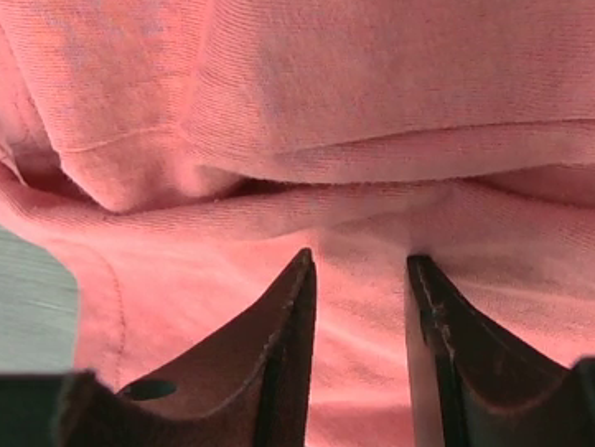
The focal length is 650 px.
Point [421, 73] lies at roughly 101 millimetres from the camera.
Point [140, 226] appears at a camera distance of 153 millimetres.
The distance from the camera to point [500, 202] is 118 millimetres.
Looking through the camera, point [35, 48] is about 127 millimetres away.
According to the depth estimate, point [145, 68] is 130 millimetres from the camera.
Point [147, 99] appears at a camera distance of 135 millimetres.
